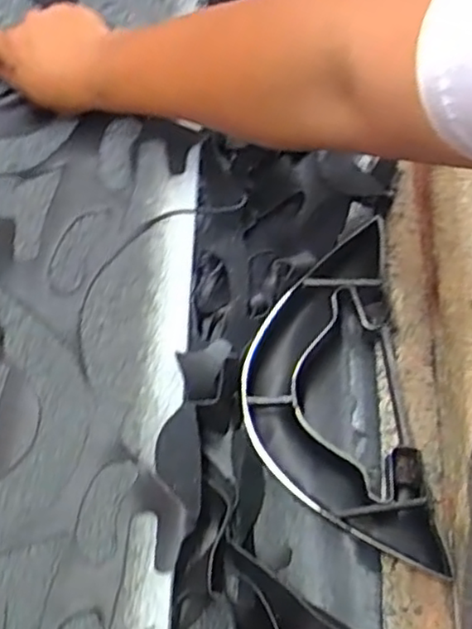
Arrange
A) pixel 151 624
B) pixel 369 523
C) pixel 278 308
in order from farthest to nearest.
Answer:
pixel 278 308, pixel 369 523, pixel 151 624

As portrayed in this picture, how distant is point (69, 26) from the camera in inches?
20.94

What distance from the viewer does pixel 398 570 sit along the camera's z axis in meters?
0.444

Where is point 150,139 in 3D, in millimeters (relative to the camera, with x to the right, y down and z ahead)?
(-72, -144, 563)

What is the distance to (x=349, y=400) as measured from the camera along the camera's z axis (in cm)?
49.6

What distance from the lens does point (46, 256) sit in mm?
513

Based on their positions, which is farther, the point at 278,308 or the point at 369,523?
the point at 278,308

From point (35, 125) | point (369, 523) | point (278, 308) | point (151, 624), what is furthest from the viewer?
point (35, 125)

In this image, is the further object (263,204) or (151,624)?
(263,204)

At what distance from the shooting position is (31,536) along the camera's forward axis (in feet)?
1.399

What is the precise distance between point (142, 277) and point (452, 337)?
0.237m

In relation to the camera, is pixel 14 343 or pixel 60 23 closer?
pixel 14 343

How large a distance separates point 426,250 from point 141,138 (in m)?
0.250

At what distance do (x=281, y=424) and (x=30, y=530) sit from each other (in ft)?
0.648

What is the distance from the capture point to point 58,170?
1.785ft

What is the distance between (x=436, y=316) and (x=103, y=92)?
0.303 metres

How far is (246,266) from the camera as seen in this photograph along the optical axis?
535 millimetres

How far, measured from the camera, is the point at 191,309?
1.693 ft

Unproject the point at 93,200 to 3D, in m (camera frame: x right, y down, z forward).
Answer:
(-0.115, -0.090, 0.532)

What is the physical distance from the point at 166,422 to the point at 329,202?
0.783 ft

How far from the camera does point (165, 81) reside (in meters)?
0.465

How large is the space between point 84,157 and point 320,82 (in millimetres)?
237

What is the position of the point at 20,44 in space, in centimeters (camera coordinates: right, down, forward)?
(-16.8, -20.8, 52.5)
